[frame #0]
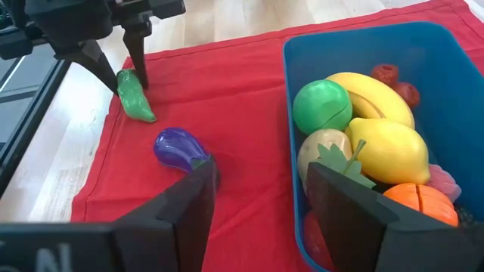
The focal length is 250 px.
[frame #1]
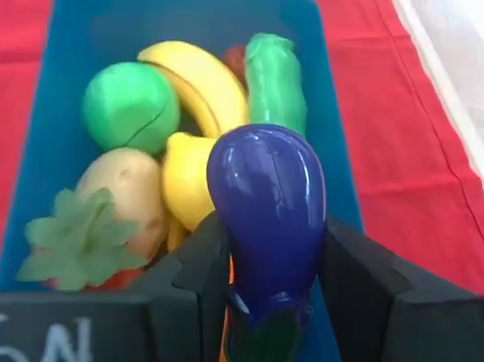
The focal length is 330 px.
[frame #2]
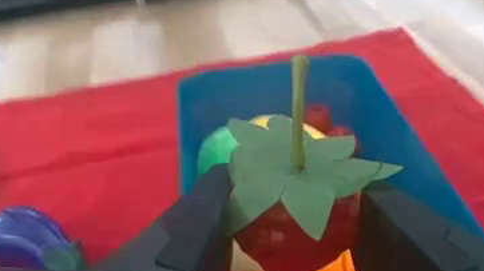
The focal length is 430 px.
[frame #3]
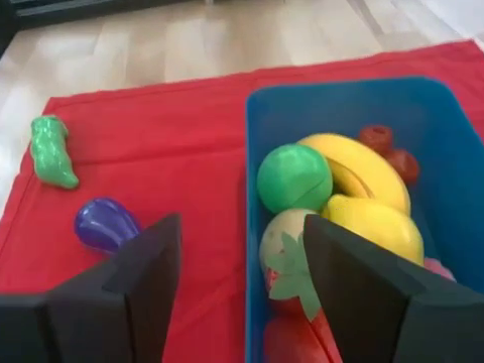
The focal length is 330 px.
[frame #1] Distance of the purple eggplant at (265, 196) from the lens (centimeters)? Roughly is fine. About 9 cm.
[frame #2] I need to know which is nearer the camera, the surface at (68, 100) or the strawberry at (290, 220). The strawberry at (290, 220) sits closer.
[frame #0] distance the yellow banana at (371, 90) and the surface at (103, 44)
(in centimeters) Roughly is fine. roughly 40 cm
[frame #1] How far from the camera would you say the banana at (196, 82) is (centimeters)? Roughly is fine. It's 18 cm away.
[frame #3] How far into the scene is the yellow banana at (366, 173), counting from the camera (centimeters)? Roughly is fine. Approximately 22 cm.
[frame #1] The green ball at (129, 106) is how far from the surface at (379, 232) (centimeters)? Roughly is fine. They're about 16 cm apart.
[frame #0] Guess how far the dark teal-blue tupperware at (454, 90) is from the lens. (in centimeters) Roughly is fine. 18 cm or so.
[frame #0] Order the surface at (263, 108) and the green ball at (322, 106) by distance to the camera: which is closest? The green ball at (322, 106), by the look of it.
